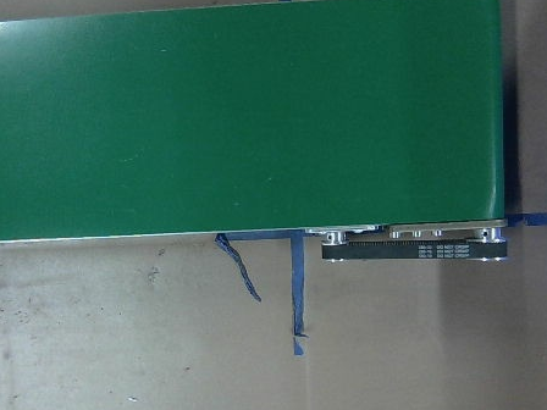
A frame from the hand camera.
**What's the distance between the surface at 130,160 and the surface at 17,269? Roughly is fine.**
158 millimetres

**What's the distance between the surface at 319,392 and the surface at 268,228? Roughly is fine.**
165 millimetres

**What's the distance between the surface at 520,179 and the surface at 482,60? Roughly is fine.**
119 millimetres

